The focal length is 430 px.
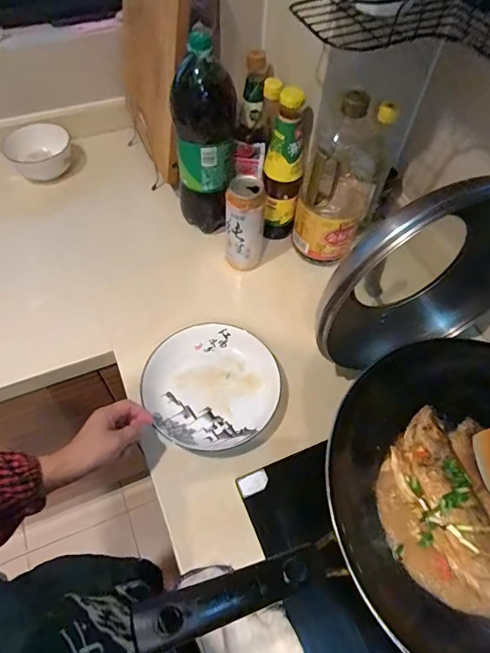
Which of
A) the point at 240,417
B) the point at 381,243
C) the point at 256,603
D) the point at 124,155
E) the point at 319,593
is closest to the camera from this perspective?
the point at 256,603

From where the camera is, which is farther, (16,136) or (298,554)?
(16,136)

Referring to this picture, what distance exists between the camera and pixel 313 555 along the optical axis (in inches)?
14.66

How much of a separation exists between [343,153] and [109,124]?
60.3 centimetres

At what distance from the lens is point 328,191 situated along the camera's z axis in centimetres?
67.9

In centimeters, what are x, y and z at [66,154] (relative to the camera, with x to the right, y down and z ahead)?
(-36.2, -34.9, 86.5)

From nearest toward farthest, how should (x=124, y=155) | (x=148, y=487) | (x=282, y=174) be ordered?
(x=282, y=174)
(x=124, y=155)
(x=148, y=487)

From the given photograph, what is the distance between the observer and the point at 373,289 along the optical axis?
2.200 ft

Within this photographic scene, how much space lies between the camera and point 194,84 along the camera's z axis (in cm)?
62.8

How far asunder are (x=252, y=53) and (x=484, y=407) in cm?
63.6

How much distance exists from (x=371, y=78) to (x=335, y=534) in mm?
597

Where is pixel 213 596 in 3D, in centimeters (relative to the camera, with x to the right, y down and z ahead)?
(-2.5, 21.4, 33.8)

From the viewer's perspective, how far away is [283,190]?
74.2 centimetres

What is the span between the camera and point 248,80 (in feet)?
2.424

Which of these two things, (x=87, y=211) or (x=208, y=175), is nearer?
(x=208, y=175)

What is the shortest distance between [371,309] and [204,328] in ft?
0.856

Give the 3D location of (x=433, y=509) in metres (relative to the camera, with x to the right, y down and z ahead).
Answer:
(0.211, 0.206, 0.479)

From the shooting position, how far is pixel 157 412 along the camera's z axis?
0.619 metres

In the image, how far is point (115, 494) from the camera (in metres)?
1.313

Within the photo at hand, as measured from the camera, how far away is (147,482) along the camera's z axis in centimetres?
135.1

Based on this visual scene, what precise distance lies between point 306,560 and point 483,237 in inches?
18.76

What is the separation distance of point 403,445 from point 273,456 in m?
0.174

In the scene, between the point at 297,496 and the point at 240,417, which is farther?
the point at 240,417
